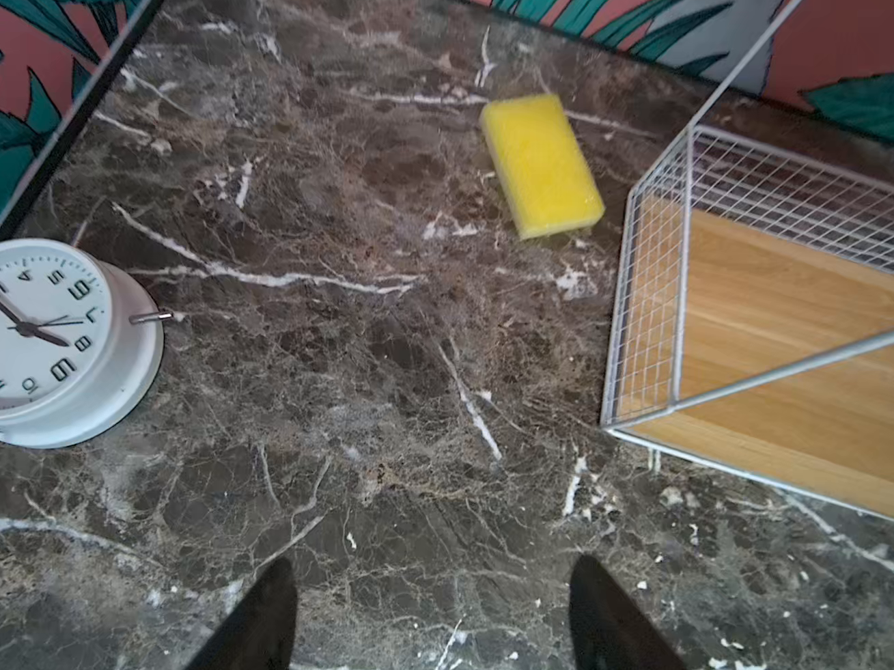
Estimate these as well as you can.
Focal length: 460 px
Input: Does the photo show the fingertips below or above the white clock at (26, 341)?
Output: below
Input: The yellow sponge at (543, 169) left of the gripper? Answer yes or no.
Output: no
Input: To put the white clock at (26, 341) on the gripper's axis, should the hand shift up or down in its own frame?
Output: down
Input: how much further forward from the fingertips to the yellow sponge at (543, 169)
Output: 12.6in
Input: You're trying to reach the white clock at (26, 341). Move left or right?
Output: left
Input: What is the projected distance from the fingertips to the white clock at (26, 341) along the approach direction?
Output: 6.5in
